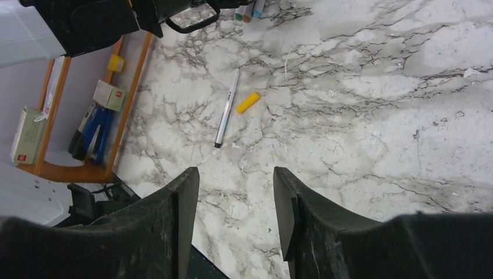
**Question:** What does the pale carton measure across? A rough figure will do.
**Answer:** It measures about 48 millimeters.

**Question:** Of the small box and the yellow-orange cap, which one is farther from the camera?
**Answer:** I'd go with the small box.

**Question:** Depth comparison between the uncapped pen and the pale carton: which is farther?
**Answer:** Probably the pale carton.

**Question:** Along its longest axis, how long is the pale carton? A rough figure will do.
**Answer:** Looks like 117 millimeters.

**Question:** What is the true 3D distance from the small box seen at (108, 95) to the pale carton seen at (26, 133)? A rough figure will do.
**Answer:** About 180 millimeters, straight-line.

